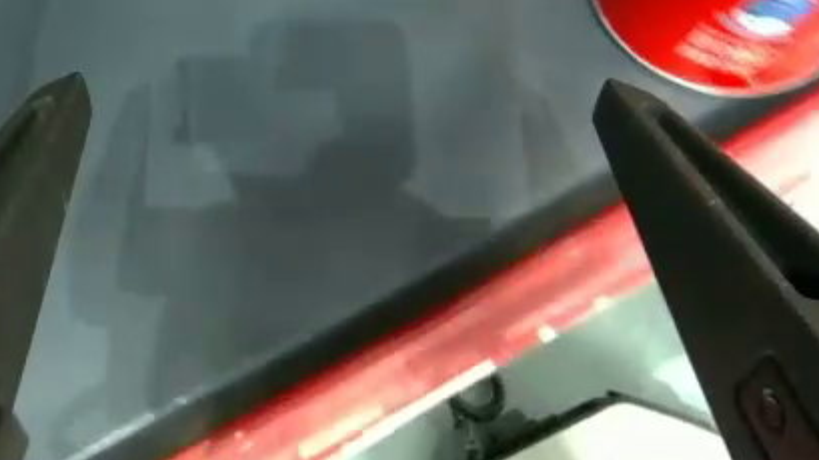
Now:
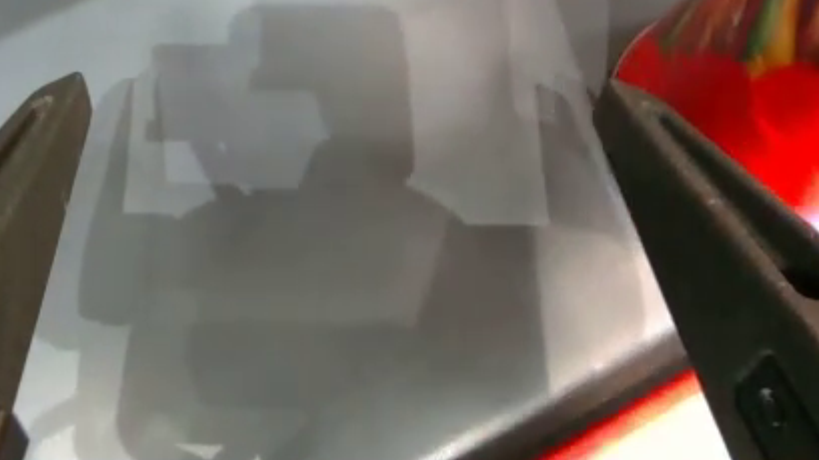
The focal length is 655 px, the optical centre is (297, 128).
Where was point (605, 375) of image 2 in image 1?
hidden
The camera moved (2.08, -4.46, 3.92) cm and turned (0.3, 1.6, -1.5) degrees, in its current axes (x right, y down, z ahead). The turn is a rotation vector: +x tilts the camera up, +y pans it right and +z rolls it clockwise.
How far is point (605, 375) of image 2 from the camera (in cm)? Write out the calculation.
In image 1: hidden, so can't triangulate
Depth ≈ 12.9 cm
